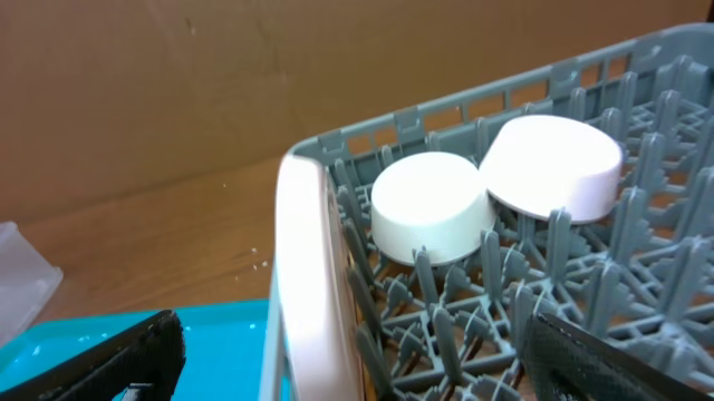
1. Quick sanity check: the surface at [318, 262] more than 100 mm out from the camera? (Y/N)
Y.
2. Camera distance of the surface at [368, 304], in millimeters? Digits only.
285
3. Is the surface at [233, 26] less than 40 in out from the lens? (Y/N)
Y.
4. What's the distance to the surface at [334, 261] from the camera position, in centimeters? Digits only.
18.0
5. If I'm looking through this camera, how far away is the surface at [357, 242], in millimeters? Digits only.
324
